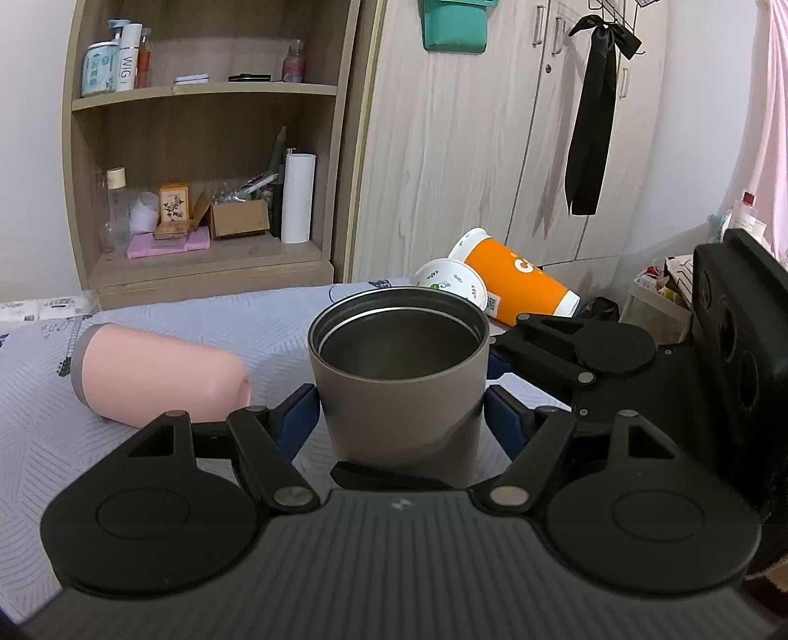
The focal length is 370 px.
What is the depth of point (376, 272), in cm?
68.8
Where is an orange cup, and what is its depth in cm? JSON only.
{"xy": [518, 287], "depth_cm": 34.5}
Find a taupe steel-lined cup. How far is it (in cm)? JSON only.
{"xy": [398, 356], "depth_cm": 17.3}
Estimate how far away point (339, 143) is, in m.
0.601
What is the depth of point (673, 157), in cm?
97.5
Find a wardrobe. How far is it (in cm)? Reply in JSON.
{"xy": [455, 143], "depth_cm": 62.8}
